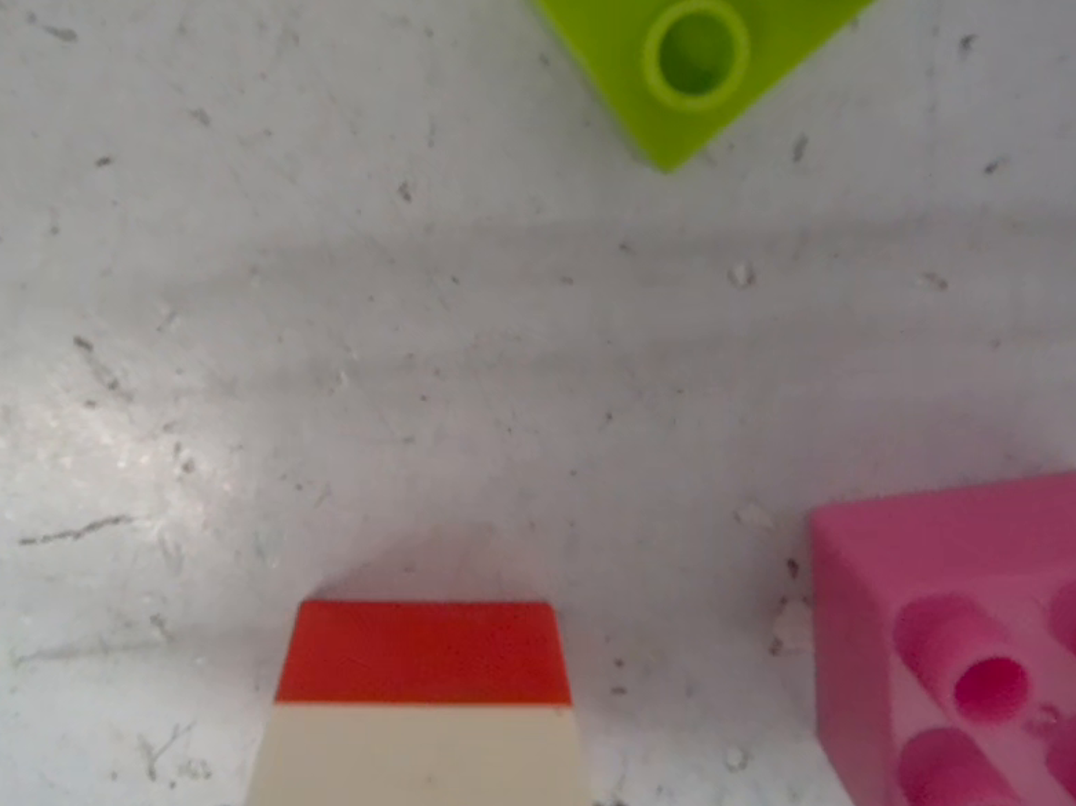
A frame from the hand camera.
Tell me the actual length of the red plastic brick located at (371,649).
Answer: 0.028 m
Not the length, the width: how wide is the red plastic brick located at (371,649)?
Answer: 0.010 m
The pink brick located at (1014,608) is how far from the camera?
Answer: 0.081 m
